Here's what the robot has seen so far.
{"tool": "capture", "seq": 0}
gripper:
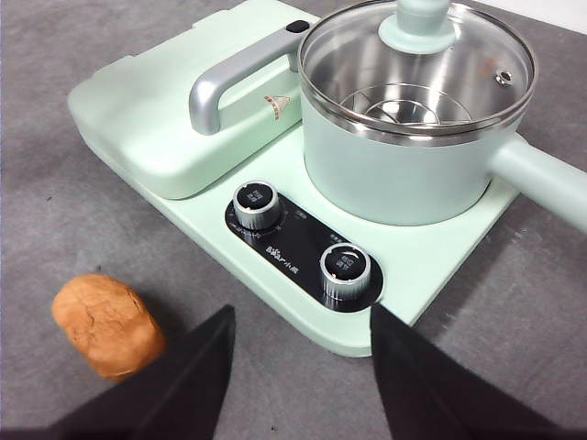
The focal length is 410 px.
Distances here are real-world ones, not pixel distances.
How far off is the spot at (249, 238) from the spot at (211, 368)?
20.9 cm
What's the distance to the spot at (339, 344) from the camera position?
25.7 cm
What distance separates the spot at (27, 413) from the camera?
28.7 cm
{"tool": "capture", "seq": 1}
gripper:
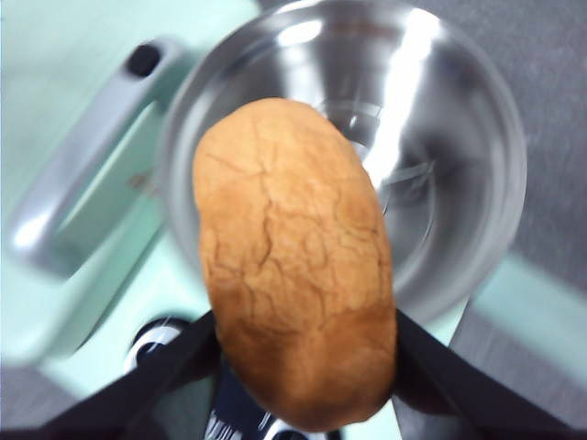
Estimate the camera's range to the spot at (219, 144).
11.1 cm
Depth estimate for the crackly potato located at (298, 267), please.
9.4 cm
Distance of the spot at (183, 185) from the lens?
18.4 cm
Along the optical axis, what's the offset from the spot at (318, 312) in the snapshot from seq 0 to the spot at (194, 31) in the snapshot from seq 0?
16.4 cm
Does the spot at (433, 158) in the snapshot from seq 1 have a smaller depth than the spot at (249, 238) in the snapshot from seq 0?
yes
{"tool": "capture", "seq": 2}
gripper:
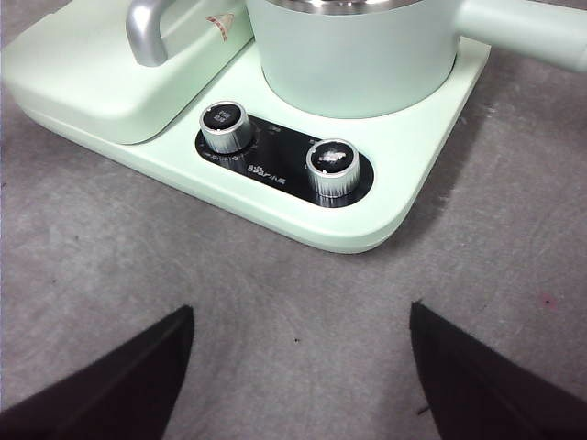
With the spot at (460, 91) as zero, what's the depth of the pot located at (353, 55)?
-4.8 cm
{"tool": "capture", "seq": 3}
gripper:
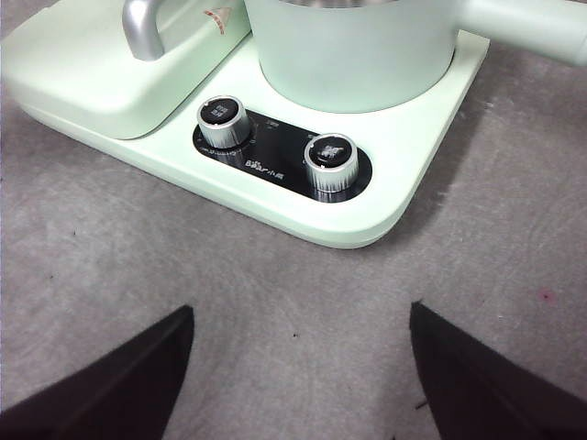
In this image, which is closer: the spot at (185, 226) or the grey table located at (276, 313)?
the grey table located at (276, 313)
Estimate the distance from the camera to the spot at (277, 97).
31.6 cm
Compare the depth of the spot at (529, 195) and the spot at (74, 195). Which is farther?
the spot at (74, 195)
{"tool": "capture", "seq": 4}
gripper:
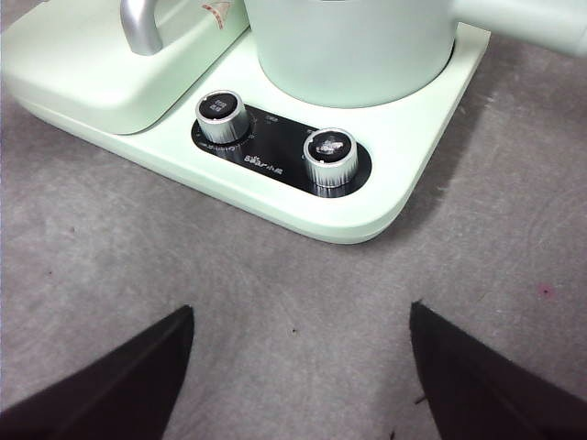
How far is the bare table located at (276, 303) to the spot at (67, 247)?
17.7 cm
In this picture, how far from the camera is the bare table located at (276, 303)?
28.2 cm
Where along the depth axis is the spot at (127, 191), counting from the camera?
35.2 cm
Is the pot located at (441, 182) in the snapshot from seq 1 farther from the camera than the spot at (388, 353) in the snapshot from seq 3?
no
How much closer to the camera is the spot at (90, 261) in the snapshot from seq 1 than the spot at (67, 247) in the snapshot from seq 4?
10.2 cm
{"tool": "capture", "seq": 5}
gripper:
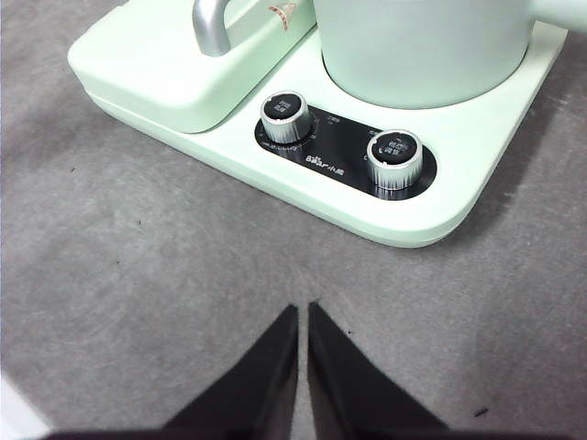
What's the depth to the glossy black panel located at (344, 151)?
28.1 cm
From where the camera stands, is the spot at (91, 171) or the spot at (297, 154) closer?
the spot at (297, 154)
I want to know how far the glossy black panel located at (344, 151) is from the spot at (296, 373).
19.3 cm
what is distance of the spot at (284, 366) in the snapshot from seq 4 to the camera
25.9 cm
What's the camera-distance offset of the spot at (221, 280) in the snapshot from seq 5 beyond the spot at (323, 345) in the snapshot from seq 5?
21.4 cm
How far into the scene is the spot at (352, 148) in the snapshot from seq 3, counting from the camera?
25.5 cm
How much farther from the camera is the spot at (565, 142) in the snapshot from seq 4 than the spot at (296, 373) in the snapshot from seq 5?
21.4 cm
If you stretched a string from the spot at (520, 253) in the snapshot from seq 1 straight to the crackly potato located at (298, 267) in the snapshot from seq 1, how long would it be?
26.0 cm
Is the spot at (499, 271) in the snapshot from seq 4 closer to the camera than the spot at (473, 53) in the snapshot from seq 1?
no
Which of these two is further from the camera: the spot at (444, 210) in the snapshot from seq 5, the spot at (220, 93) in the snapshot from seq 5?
the spot at (220, 93) in the snapshot from seq 5
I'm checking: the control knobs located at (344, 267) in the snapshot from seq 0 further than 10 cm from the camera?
yes
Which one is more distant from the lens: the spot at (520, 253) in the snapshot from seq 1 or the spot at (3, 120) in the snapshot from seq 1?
the spot at (520, 253) in the snapshot from seq 1
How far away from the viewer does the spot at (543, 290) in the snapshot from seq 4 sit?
26.6 cm
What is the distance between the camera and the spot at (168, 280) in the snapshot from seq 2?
30.7 cm
